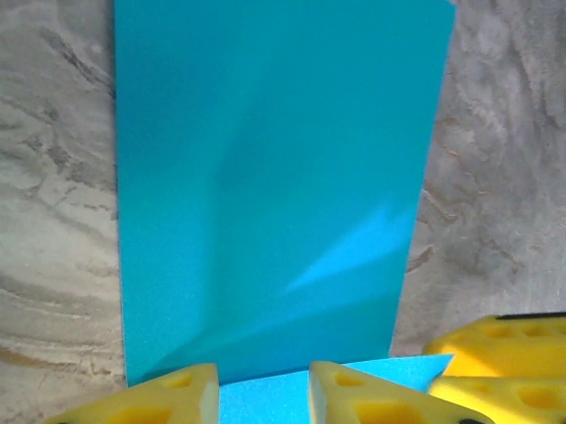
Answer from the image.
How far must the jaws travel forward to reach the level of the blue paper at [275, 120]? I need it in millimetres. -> About 33 mm along the axis.
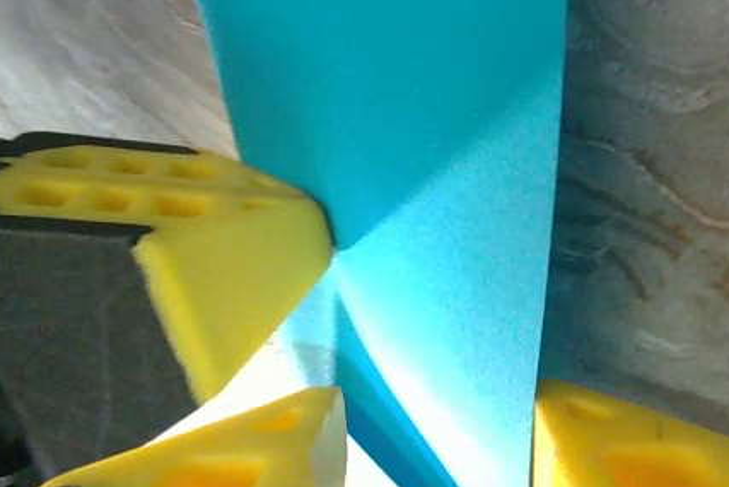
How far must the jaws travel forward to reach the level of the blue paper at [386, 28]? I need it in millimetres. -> About 34 mm along the axis.
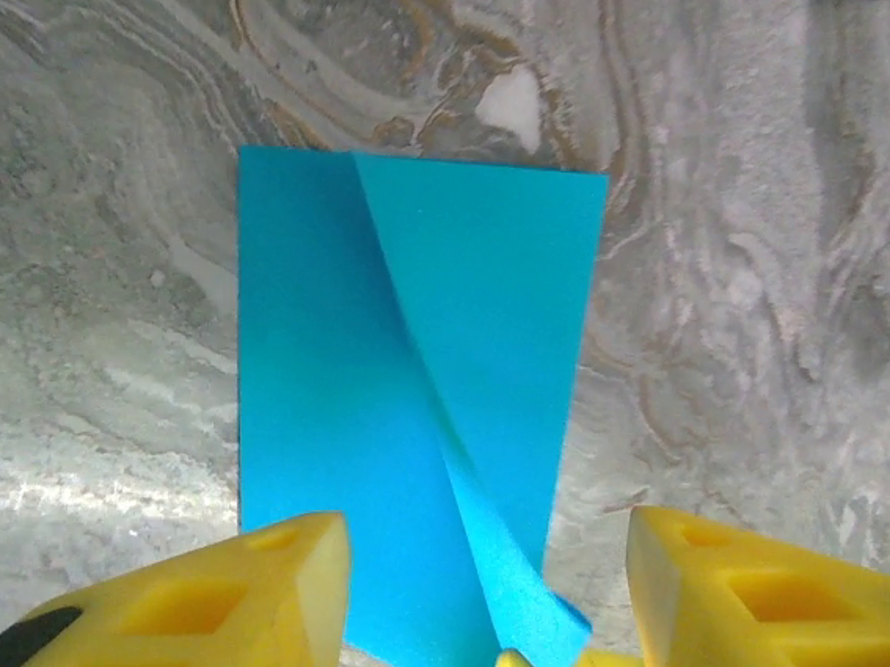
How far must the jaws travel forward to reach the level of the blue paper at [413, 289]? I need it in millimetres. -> About 66 mm along the axis.
